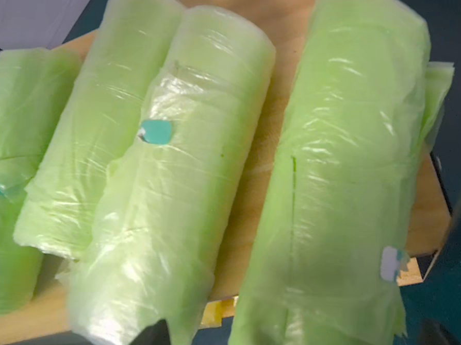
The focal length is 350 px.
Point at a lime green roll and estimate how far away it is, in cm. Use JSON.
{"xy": [144, 279], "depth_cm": 12.9}
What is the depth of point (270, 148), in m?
0.178
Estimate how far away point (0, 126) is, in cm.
19.3
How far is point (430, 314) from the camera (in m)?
0.284
